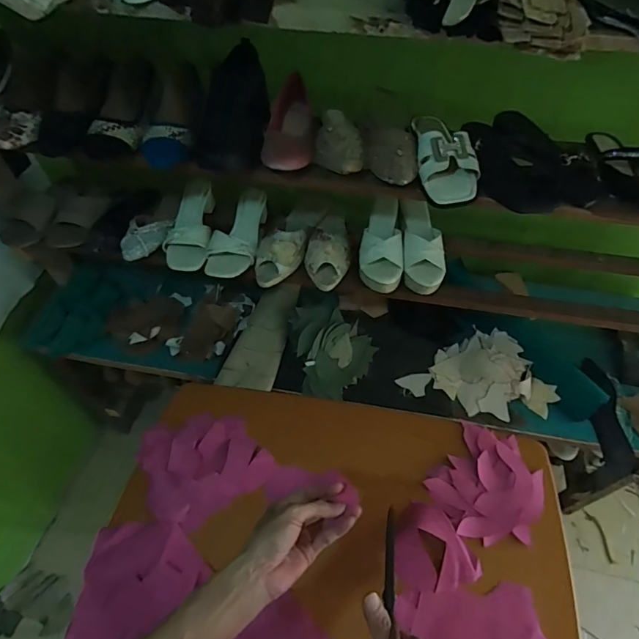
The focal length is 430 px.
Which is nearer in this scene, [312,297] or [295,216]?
[295,216]

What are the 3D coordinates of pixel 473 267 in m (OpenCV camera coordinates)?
(0.423, -0.144, 1.188)

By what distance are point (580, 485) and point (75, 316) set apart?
1466 mm

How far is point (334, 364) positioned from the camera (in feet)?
3.203

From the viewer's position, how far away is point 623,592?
1.227 metres

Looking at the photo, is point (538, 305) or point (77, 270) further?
point (77, 270)

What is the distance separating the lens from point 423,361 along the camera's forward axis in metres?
1.005

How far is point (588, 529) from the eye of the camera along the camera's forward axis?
1.328 meters

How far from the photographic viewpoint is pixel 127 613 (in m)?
0.631

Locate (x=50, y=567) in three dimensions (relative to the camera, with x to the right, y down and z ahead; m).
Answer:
(-0.838, 0.772, 1.347)

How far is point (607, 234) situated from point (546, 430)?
48.4 cm

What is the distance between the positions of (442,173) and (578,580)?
1274 millimetres

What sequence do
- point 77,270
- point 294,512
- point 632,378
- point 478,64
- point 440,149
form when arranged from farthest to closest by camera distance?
point 77,270
point 632,378
point 478,64
point 440,149
point 294,512

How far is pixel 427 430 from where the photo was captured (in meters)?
0.816

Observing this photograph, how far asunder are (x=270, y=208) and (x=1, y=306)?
662 millimetres

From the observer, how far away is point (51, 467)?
1.191m

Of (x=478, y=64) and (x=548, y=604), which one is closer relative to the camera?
(x=548, y=604)

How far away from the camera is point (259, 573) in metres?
0.428

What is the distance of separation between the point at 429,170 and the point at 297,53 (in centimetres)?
33.9

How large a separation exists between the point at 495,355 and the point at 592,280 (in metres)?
0.478

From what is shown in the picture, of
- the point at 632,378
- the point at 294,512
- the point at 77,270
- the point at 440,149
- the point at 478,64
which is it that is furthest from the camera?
the point at 77,270

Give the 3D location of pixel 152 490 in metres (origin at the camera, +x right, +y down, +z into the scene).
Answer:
(-0.283, 0.290, 0.733)

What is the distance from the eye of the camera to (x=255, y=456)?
30.64 inches
